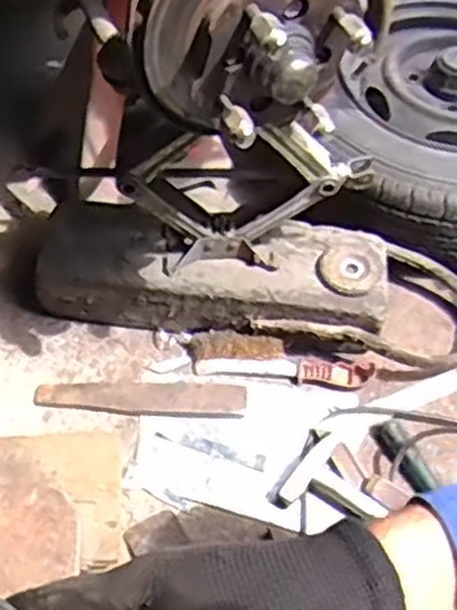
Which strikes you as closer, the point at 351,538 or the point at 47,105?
the point at 351,538

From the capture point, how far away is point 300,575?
0.30m

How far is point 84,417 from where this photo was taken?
0.93 m

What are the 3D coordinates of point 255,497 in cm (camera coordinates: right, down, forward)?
(3.1, 22.0, 87.6)

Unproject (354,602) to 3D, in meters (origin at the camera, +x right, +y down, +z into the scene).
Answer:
(0.048, 0.114, 0.292)

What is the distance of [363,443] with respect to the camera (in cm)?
94.1

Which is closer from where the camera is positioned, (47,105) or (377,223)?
(377,223)

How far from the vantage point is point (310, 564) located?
12.04 inches

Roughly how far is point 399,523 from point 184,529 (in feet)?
1.84

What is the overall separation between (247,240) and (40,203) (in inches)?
15.10

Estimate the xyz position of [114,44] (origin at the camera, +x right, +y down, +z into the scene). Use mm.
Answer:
(-99, -224, 692)

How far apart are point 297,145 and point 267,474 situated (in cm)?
37.0

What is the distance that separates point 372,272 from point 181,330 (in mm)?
250

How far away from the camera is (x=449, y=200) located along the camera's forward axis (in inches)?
39.60

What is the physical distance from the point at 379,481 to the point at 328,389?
140 millimetres

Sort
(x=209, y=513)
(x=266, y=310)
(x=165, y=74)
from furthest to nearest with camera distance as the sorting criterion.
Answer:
(x=266, y=310) > (x=209, y=513) > (x=165, y=74)

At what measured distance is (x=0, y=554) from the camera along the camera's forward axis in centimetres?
57.0

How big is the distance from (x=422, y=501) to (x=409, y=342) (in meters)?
0.76

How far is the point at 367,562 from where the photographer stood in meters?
0.30

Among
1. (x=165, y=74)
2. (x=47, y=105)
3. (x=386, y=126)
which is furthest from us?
(x=47, y=105)

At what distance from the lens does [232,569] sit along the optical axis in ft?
1.00

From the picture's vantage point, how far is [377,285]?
3.124ft
